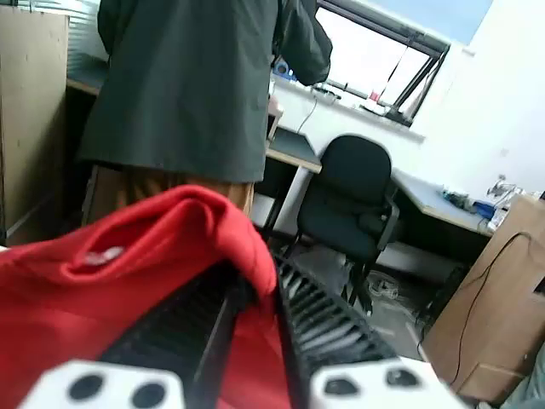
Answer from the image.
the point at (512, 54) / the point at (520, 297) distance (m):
1.33
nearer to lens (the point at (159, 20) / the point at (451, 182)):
point at (159, 20)
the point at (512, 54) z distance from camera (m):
2.13
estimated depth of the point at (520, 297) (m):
1.69
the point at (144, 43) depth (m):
0.89
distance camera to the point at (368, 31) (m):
2.19
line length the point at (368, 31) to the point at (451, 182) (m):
1.05
